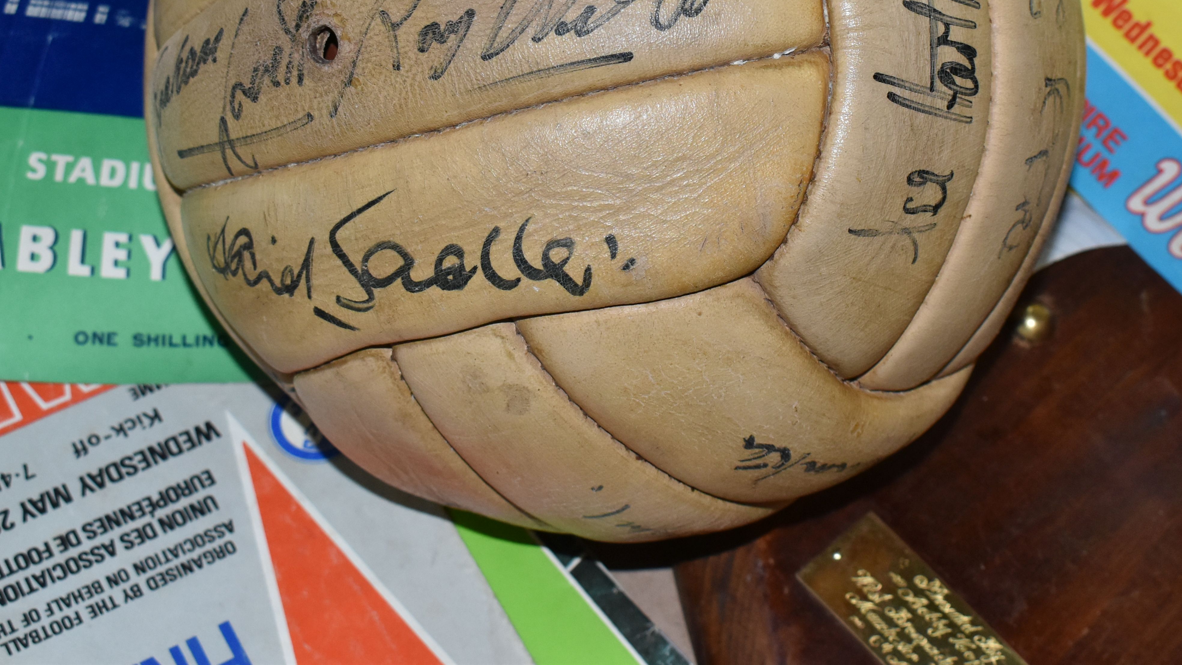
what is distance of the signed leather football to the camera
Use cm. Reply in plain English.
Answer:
Looks like 45 cm.
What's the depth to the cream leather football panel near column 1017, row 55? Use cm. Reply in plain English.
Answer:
48 cm, roughly.
